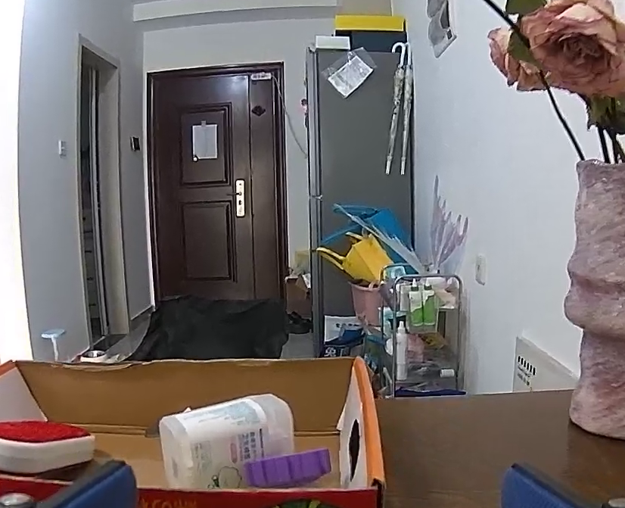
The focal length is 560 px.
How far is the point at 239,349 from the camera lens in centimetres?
168.9

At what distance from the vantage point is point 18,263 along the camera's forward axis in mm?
2538

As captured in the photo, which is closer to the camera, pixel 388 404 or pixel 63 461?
pixel 63 461

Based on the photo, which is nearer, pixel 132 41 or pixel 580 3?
pixel 580 3

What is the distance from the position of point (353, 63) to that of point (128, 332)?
95.93 inches

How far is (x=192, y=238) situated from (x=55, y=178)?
1841 millimetres

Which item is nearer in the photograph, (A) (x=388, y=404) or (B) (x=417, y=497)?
(B) (x=417, y=497)

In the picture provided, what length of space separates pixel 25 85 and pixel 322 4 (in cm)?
265.6

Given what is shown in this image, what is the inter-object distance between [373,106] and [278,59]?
1.911 meters

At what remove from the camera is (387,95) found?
297.0 cm

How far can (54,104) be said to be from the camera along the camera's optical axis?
2954 mm

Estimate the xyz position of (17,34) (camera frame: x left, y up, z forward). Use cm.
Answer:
(148.6, 116.7, 244.2)

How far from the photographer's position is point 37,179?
2.752 m

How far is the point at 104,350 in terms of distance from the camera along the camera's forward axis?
3507mm

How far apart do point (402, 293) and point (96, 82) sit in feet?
10.030

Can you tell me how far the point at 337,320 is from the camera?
9.817 ft

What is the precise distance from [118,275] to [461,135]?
9.003 feet

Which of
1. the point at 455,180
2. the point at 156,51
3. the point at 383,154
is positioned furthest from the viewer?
the point at 156,51

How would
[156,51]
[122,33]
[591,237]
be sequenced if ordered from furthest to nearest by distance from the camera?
[156,51], [122,33], [591,237]

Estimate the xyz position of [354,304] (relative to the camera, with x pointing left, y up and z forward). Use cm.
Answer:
(-21.6, -26.1, 290.6)

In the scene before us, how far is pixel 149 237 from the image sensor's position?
186.43 inches

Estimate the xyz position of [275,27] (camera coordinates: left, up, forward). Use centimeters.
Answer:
(31.1, 193.2, 452.2)

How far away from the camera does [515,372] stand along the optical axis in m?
1.436
